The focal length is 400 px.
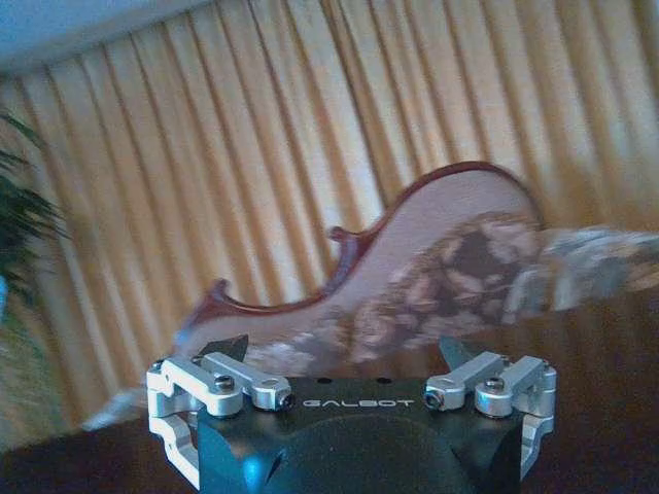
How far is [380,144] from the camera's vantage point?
7.219 feet

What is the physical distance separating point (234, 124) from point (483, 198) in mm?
1397

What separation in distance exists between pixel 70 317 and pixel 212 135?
1406 millimetres

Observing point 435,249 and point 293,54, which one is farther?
point 293,54

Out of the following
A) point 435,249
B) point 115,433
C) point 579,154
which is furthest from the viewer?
point 579,154

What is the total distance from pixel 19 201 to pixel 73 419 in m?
1.404

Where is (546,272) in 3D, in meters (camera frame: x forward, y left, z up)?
(1.137, -0.627, -0.063)

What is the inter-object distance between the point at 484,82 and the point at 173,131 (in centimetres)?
172.7

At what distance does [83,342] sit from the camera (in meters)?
2.425

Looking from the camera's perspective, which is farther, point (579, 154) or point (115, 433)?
point (579, 154)

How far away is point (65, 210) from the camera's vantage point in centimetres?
237.0

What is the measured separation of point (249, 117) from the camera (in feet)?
7.297

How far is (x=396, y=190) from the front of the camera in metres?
2.185

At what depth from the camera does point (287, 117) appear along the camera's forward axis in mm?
2206

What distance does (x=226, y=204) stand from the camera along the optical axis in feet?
7.469

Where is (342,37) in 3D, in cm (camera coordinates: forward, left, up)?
(215.9, -9.2, 114.7)

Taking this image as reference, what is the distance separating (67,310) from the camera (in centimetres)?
241.9

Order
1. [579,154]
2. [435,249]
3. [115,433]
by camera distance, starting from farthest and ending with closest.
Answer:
[579,154], [435,249], [115,433]

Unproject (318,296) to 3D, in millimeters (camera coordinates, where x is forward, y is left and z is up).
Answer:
(1727, 28, -201)

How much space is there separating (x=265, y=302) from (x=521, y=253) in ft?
4.598

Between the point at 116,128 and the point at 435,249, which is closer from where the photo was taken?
the point at 435,249

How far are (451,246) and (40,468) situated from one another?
1.235 metres

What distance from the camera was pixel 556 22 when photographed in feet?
6.775
